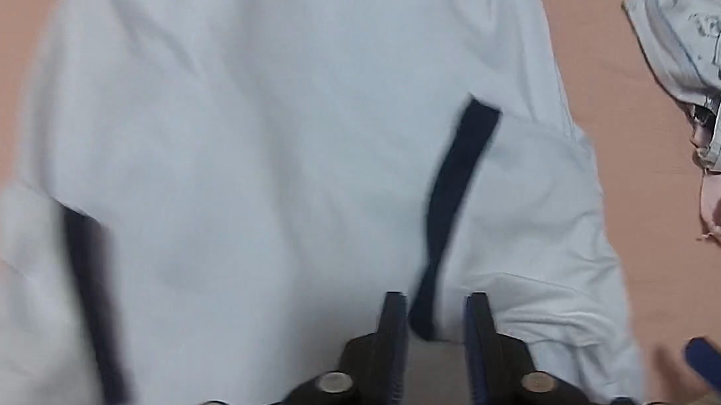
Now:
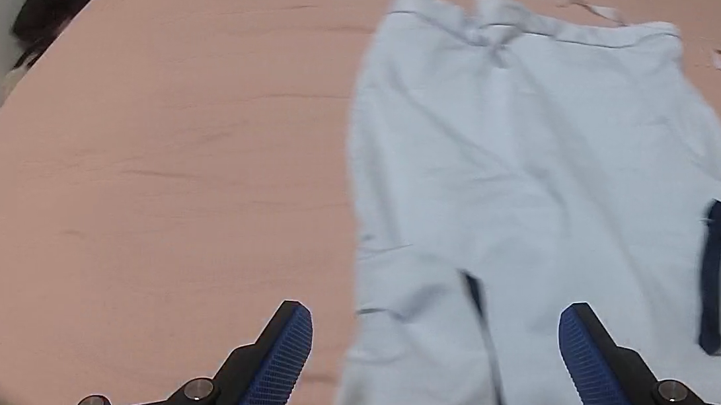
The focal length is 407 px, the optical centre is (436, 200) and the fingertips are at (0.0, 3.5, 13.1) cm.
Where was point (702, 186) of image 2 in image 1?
[466, 75]
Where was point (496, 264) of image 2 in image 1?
[133, 192]
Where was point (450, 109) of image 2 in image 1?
out of view
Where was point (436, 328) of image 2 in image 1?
[42, 284]
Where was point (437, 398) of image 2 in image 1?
[22, 372]
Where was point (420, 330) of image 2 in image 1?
[34, 284]
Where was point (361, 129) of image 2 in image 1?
[55, 26]
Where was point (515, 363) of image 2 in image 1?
[144, 323]
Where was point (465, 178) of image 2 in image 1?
[125, 78]
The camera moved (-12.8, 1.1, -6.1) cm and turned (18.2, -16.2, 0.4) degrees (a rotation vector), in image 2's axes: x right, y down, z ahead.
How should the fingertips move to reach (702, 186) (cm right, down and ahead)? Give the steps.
In image 1: (466, 75)
Lens distortion: too large to triangulate
Estimated depth ≈ 25.9 cm
Right of the camera ≈ 20.1 cm
Down from the camera ≈ -1.0 cm
Offset = (right, down, depth) - fingertips = (20.1, -1.0, 25.9) - (0.0, 3.5, 13.1) = (20.1, -4.5, 12.8) cm
Between the fingers? no
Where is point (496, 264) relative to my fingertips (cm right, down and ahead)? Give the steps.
In image 1: (133, 192)
Lens distortion: too large to triangulate
Estimated depth ≈ 23.0 cm
Right of the camera = (x - centre x) * depth / focal length = (496 - 436) * 23.0 / 407 = 3.4 cm
Down from the camera = (y - centre y) * depth / focal length = (264 - 200) * 23.0 / 407 = 3.6 cm
Offset = (right, down, depth) - fingertips = (3.4, 3.6, 23.0) - (0.0, 3.5, 13.1) = (3.4, 0.1, 9.9) cm
Between the fingers? no
